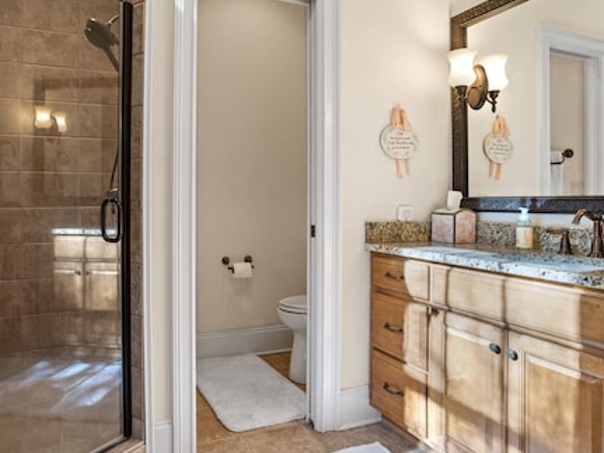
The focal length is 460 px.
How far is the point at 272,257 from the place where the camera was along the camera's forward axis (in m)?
3.49

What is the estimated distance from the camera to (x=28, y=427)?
1.71m

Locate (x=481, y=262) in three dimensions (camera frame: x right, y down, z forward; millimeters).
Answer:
(661, 133, 1809)

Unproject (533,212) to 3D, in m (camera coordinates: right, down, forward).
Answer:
(1.07, -0.07, 2.27)

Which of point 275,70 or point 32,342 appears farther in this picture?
point 275,70

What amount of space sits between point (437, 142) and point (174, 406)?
1.91 m

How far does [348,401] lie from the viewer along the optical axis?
242 centimetres

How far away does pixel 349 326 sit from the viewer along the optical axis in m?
2.43

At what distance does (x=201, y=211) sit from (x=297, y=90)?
3.94 ft

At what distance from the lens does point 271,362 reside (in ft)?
10.7

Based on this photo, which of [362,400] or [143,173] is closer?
[143,173]

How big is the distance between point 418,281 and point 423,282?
36mm

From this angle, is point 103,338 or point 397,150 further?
point 397,150

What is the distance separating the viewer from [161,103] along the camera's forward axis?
1.90 meters

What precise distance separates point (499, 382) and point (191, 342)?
3.99ft

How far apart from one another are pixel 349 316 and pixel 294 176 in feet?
4.72

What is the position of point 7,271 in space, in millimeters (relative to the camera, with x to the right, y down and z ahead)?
(-1221, 187, 1812)

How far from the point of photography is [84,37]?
182cm

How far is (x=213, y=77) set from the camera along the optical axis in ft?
10.5

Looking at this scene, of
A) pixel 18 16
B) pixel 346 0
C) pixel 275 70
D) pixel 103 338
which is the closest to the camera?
pixel 18 16

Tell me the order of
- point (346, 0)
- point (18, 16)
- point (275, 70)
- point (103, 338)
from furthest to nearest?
1. point (275, 70)
2. point (346, 0)
3. point (103, 338)
4. point (18, 16)

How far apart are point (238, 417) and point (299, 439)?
0.36m

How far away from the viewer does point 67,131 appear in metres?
1.83
